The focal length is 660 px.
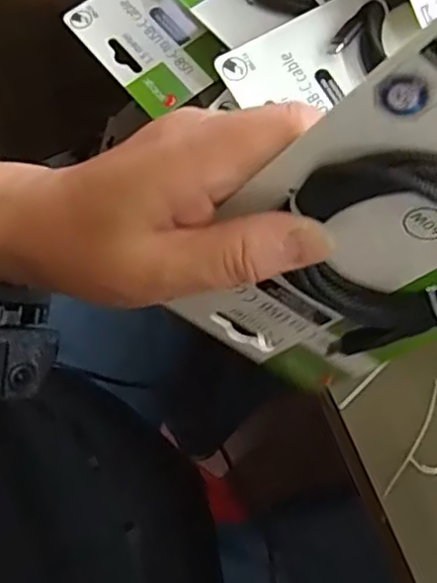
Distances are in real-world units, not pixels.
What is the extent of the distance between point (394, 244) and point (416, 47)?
7.5 cm

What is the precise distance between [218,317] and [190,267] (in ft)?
0.26

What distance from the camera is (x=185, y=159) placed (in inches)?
7.59

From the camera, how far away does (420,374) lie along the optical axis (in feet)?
1.11

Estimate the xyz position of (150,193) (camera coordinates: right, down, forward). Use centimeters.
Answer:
(-2.0, -3.0, 19.7)

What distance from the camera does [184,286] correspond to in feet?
0.69

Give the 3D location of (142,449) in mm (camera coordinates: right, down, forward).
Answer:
(-48, 102, 457)

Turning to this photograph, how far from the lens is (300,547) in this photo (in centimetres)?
57.1

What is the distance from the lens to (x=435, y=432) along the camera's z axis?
1.075 ft

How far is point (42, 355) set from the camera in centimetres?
27.7

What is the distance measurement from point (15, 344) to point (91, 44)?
0.23 m

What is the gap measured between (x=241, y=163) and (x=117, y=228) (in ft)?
0.14

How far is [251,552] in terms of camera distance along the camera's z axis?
55.1cm

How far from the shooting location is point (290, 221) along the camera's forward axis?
0.20 m

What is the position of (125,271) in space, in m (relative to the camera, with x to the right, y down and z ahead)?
(-0.028, -0.007, 0.208)

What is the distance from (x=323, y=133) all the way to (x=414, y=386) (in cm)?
19.3

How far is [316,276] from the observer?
229 millimetres

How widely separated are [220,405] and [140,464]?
455 millimetres
